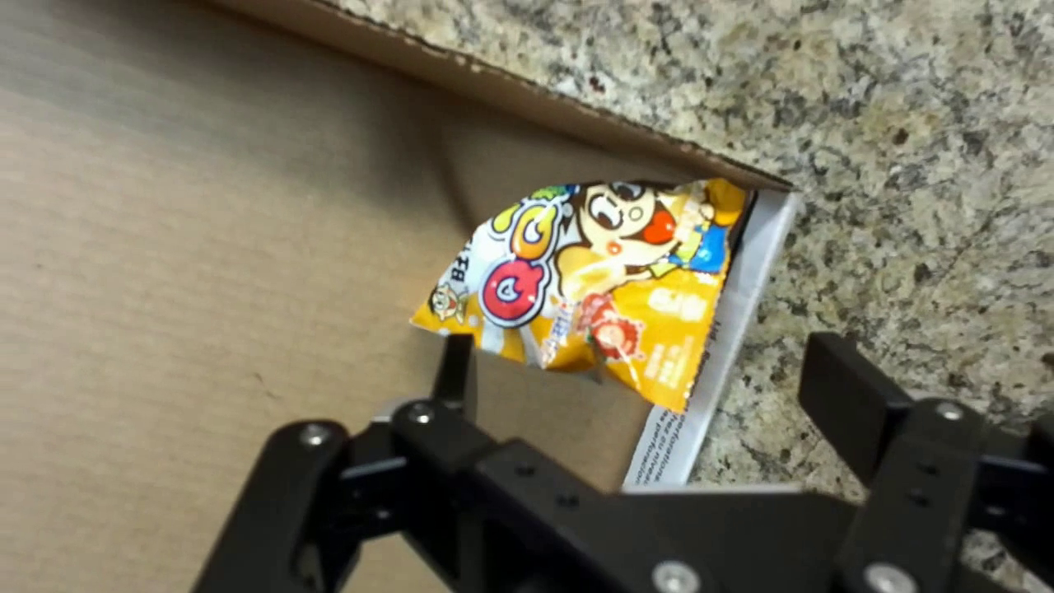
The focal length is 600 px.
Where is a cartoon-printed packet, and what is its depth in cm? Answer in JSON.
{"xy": [580, 282], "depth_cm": 18.1}
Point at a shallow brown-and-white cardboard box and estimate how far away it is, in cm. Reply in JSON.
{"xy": [254, 184], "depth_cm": 20.8}
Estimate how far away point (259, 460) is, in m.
0.101
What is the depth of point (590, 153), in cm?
22.4
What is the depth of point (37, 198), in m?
0.199
